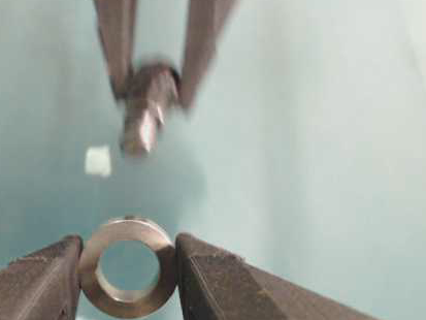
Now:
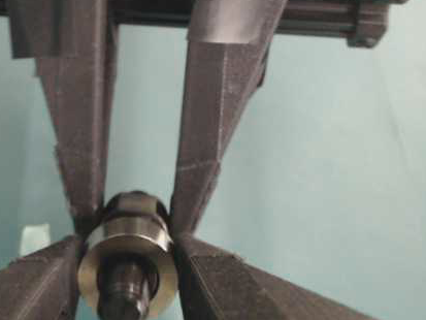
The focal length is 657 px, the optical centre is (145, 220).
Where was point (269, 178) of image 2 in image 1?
[291, 107]
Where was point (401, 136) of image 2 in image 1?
[412, 74]
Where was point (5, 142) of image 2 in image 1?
[62, 77]
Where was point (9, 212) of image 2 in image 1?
[68, 132]
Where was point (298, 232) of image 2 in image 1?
[316, 152]
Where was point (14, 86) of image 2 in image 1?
[68, 31]
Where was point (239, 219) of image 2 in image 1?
[264, 140]
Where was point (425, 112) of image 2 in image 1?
out of view
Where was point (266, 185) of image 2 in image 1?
[288, 113]
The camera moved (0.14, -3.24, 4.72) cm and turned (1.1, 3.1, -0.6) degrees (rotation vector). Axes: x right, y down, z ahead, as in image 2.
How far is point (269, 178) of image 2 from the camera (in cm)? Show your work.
In image 1: (291, 107)
Lens distortion: small
With the camera's turn undone = (291, 107) rotated by (-1.1, -3.1, 0.6) degrees = (255, 122)
Disparity in y = 122 - 178 = -56 px
Pixels from centre = 122 - 220 = -98 px
Depth = (focal length × move down - pixels from centre × move ahead) / disparity = (657 × (-3.24) - (-98) × 4.72) / (-56) = (-2128.68 - (-462.56)) / (-56) = -1666.12 / (-56) = 29.8 cm
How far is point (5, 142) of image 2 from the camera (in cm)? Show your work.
In image 1: (62, 77)
Lens distortion: small
With the camera's turn undone = (62, 77) rotated by (-1.1, -3.1, 0.6) degrees = (27, 88)
Disparity in y = 88 - 142 = -54 px
Pixels from centre = 88 - 220 = -132 px
Depth = (focal length × move down - pixels from centre × move ahead) / disparity = (657 × (-3.24) - (-132) × 4.72) / (-54) = (-2128.68 - (-623.04)) / (-54) = -1505.64 / (-54) = 27.9 cm
